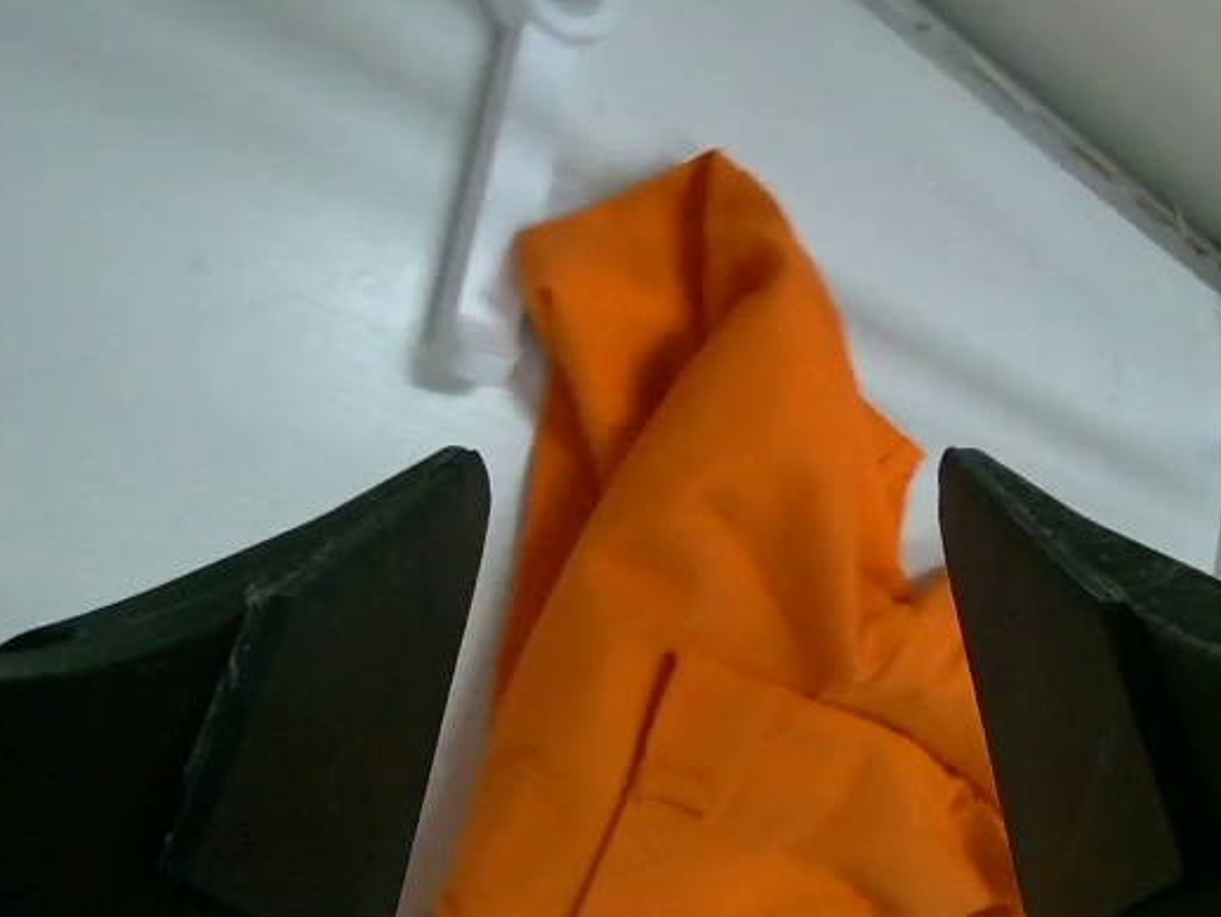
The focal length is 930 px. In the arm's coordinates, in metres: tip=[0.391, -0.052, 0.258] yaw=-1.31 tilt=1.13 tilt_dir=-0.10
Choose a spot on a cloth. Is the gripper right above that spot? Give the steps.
Cloth: pixel (736, 729)
Going straight down, the gripper lands at: (329, 470)
Offset right in the picture ≈ 0.175 m
Offset up in the picture ≈ -0.119 m
Picture right, in the arm's axes = (cos(yaw), sin(yaw)) = (cos(-1.31), sin(-1.31)) = (0.258, -0.966)
Picture up, in the arm's axes = (-sin(yaw), cos(yaw)) = (0.966, 0.258)
Move = offset right × picture right + offset up × picture up = 0.175 × (0.258, -0.966) + (-0.119) × (0.966, 0.258) = (-0.070, -0.200) m
Goal = tip + move = (0.391, -0.052) + (-0.070, -0.200) = (0.321, -0.252) m
Length of the move = √((-0.070)² + (-0.200)²) = 0.212 m
Lined up (within 0.02 m)? 0.212 ≥ 0.02, so no
